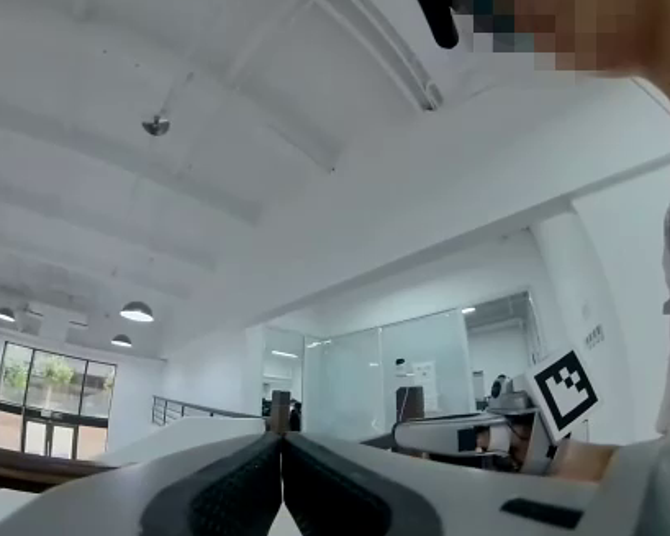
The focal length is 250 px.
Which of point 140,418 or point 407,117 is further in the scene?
point 140,418

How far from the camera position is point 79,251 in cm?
306.2

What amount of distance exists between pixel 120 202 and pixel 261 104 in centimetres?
242.3

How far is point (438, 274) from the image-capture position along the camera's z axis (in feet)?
11.528

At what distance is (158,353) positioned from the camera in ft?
16.959

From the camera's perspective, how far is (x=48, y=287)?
3165mm

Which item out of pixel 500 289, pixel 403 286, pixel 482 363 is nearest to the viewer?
pixel 500 289

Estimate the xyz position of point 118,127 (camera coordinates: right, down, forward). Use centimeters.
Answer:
(-216.6, -165.7, 189.3)

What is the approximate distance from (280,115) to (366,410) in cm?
403.7

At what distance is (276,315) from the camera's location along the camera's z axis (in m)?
2.784

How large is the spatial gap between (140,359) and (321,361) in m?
5.021

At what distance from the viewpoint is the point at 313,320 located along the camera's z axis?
14.505ft

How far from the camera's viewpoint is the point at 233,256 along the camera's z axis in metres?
3.713

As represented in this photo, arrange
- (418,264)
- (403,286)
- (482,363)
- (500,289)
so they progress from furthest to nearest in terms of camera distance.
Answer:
1. (482,363)
2. (403,286)
3. (500,289)
4. (418,264)

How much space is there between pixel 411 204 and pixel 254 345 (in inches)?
107.87

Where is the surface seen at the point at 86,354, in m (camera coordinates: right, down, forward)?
(-6.230, 1.990, 3.967)

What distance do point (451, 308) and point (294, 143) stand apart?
2810mm

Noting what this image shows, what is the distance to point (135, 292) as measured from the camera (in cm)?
417.5

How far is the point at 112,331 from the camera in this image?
173.48 inches

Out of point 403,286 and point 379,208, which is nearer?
point 379,208

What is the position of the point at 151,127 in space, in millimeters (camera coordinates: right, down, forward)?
(-1196, -1055, 1344)

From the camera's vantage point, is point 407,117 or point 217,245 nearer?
point 407,117

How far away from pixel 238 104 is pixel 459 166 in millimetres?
1979
